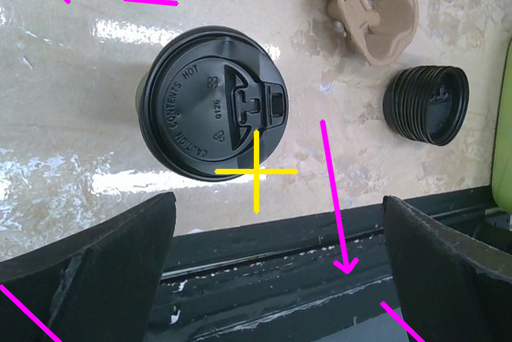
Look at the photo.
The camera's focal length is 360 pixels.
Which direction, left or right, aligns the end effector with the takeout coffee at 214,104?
My answer: left.

